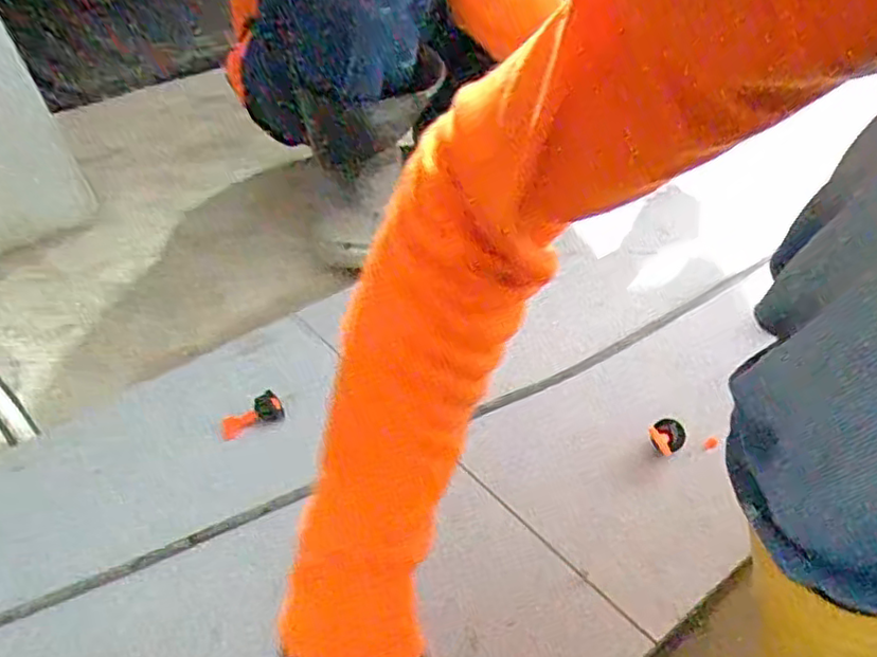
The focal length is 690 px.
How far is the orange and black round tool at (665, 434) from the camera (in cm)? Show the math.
Edge pixels: (667, 417), (667, 456)
Real size parallel to the image plane ≈ 3.9 cm
Apparent size = 456 − 417 = 39 px
Distance = focal length × real size / apparent size = 690 × 3.9 / 39 = 69.0 cm
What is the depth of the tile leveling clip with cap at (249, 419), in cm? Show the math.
Edge pixels: (220, 431), (283, 405)
Real size parallel to the image plane ≈ 7.2 cm
Apparent size = √((283 − 220)² + (431 − 405)²) = 68 px
Distance = focal length × real size / apparent size = 690 × 7.2 / 68 = 73.1 cm
